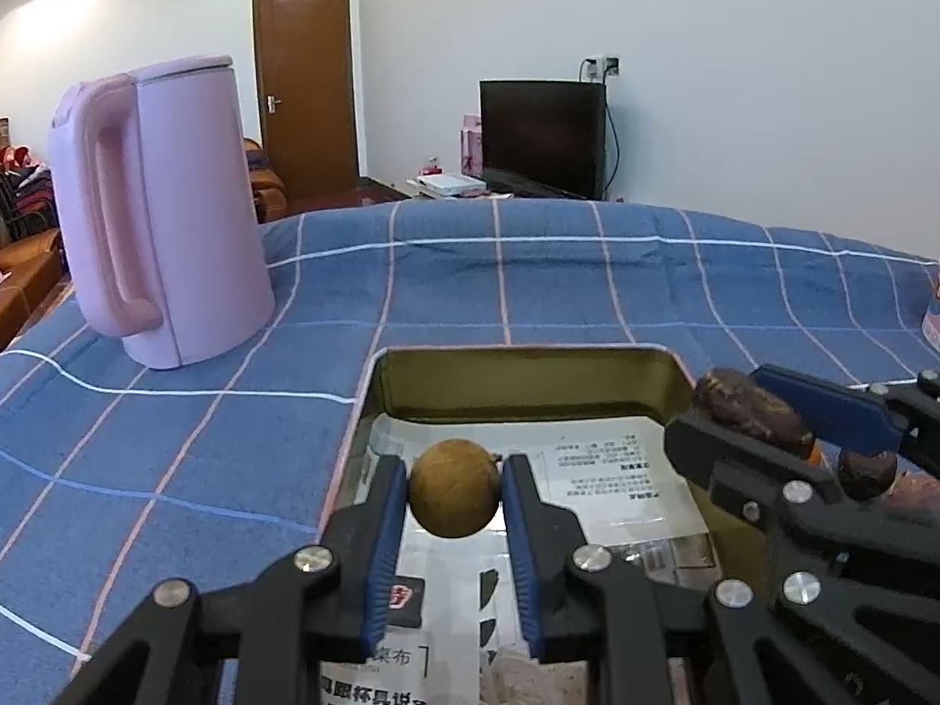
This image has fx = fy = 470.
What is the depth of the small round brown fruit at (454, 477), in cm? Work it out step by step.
Actual size ≈ 2.6 cm
Edges: (454, 438), (454, 538)
Size in pixels = 538 - 438 = 100 px
Depth = focal length · actual size / size in pixels = 470 · 2.6 / 100 = 12.2 cm
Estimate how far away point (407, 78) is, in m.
2.907
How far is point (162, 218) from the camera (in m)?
0.253
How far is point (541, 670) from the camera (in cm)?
13.1
